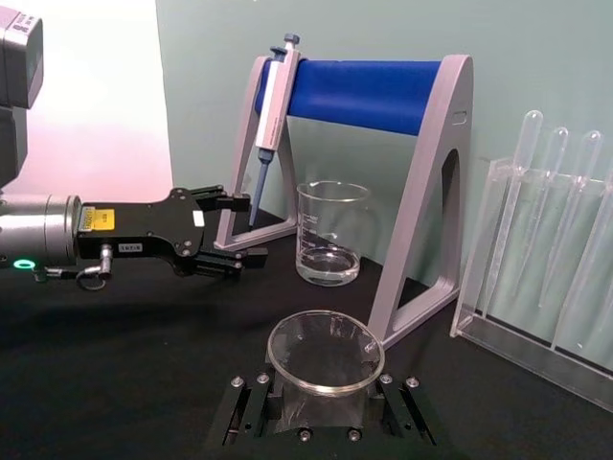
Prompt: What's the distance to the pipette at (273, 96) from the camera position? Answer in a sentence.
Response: From the lens, the pipette at (273, 96) is about 45 cm away.

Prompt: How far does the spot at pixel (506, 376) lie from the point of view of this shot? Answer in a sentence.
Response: The camera's distance to the spot at pixel (506, 376) comes out to 34 cm.

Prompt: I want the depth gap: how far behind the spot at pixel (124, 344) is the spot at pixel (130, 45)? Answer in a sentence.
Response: From the camera, the spot at pixel (130, 45) is more distant than the spot at pixel (124, 344) by 53 cm.

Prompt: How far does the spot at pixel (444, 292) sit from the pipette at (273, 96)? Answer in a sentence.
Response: Going straight from the pipette at (273, 96) to the spot at pixel (444, 292) covers 31 cm.

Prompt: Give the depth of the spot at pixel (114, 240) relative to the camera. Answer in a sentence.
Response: The range from the camera to the spot at pixel (114, 240) is 29 cm.

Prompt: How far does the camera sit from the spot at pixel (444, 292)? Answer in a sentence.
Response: The distance from the camera to the spot at pixel (444, 292) is 45 cm.

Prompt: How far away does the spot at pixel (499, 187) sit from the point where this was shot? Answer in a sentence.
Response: In camera coordinates, the spot at pixel (499, 187) has a depth of 34 cm.

